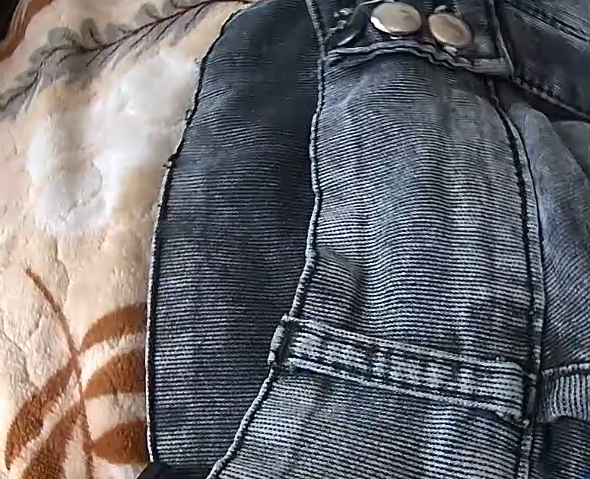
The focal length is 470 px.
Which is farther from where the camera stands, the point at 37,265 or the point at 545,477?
the point at 37,265

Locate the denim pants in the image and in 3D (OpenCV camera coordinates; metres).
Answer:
(423, 268), at (0.031, 0.007, 0.111)

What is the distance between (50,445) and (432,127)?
145mm

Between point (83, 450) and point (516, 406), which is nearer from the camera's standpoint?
point (516, 406)

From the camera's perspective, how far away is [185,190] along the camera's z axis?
142 mm

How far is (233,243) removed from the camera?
0.424 ft

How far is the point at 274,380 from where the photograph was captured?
10.7 centimetres

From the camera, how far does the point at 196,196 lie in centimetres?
13.9

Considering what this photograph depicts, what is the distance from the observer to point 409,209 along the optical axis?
11.9 cm

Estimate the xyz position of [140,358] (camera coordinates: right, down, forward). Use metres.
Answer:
(-0.043, 0.031, 0.121)

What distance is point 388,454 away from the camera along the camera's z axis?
88 millimetres

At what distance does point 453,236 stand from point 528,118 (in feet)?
0.18

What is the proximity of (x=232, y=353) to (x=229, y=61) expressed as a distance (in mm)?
106

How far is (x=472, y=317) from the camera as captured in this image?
0.10 meters

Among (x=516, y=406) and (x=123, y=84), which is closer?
(x=516, y=406)

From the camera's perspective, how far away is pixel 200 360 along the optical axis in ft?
0.37

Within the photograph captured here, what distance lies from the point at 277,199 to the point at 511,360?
0.08 metres

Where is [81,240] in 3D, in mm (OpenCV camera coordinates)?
(-74, -3, 150)
